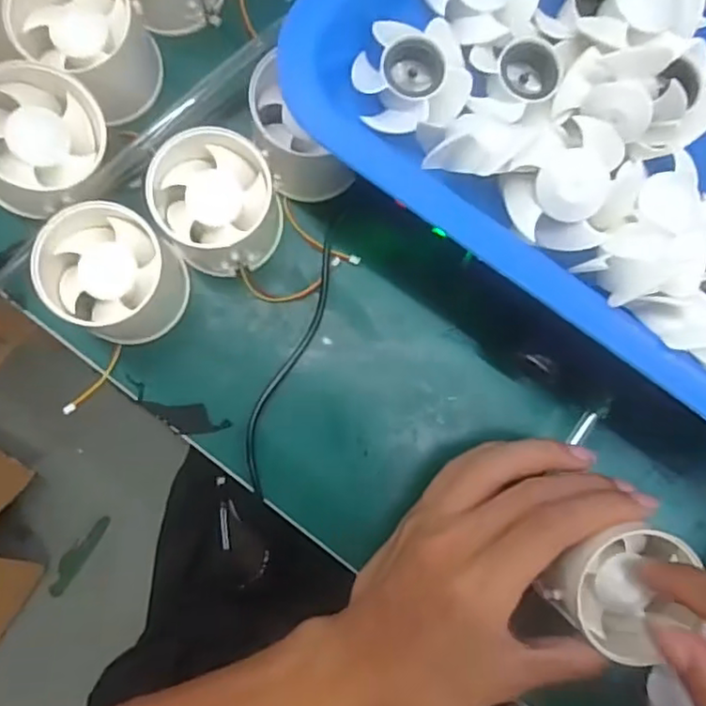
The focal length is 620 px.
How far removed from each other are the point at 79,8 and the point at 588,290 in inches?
9.65

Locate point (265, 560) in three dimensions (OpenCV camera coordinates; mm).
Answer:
(-61, 144, 434)

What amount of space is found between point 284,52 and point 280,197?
94 millimetres

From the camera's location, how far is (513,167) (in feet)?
0.718

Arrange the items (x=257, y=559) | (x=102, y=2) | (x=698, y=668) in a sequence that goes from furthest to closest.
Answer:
(x=257, y=559) > (x=102, y=2) > (x=698, y=668)

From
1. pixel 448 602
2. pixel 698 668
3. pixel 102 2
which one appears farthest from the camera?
pixel 102 2

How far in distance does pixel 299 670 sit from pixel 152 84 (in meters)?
0.287

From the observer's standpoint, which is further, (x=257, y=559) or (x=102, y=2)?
(x=257, y=559)

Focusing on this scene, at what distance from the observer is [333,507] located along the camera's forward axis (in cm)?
30.6

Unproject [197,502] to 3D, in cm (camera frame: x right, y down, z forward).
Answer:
(-12.1, 11.7, 48.5)

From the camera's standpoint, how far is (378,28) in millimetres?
232

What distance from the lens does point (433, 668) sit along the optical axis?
0.247 meters

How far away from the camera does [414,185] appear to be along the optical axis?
0.740 feet

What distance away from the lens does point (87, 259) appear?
268 mm

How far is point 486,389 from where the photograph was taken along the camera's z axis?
0.311 meters

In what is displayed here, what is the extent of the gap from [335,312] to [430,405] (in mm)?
66

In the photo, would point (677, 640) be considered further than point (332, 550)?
No

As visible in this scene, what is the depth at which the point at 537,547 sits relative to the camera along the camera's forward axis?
23.6cm

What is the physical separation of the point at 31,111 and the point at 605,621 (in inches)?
12.31

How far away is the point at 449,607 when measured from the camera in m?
0.239

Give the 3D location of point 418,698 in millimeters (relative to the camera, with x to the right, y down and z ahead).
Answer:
(26, 139, 251)

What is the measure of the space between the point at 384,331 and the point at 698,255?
0.468 feet
